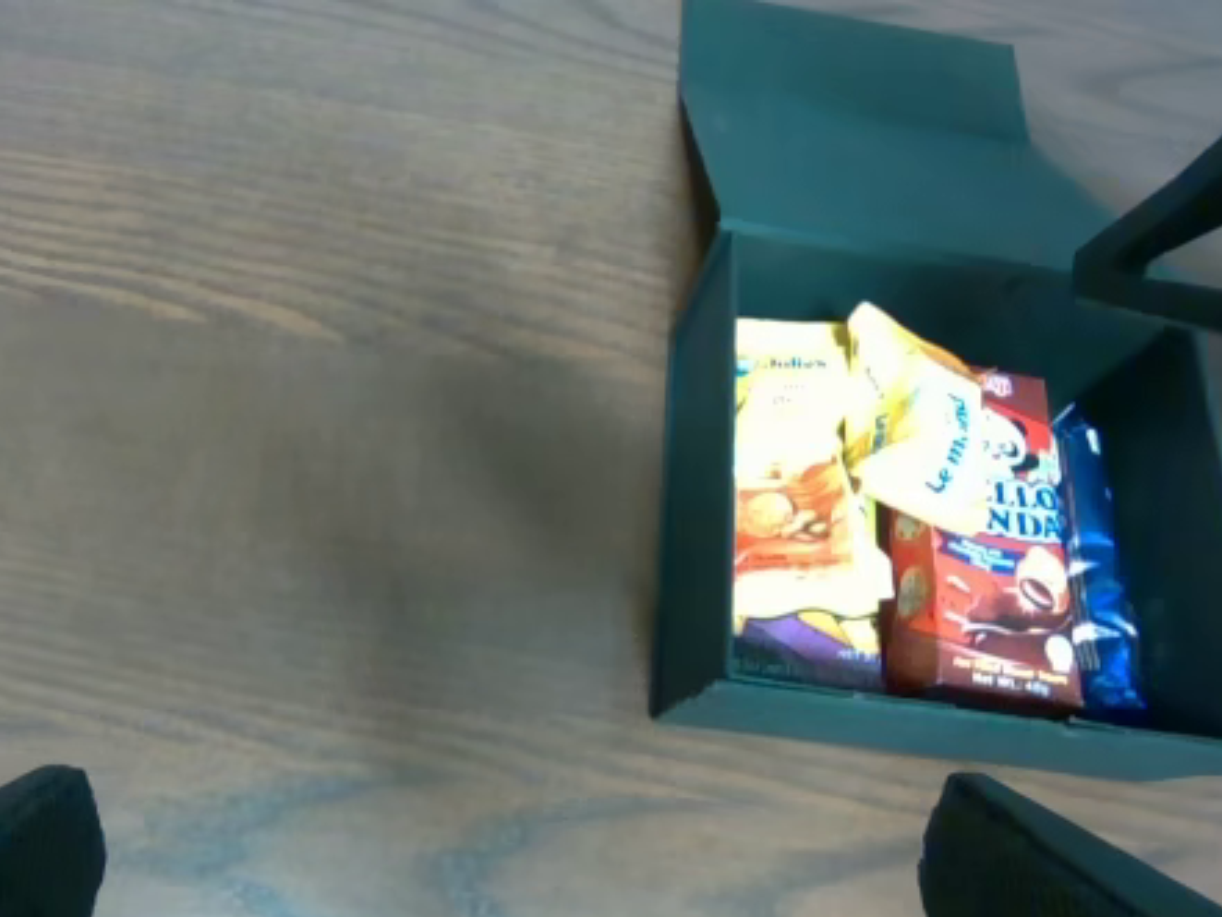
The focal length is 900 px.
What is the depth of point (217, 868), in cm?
31.7
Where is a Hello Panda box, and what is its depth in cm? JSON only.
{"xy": [982, 613], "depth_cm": 33.1}
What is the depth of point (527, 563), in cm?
37.3
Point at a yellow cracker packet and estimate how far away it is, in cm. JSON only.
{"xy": [915, 458], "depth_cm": 34.1}
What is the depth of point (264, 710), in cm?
34.0
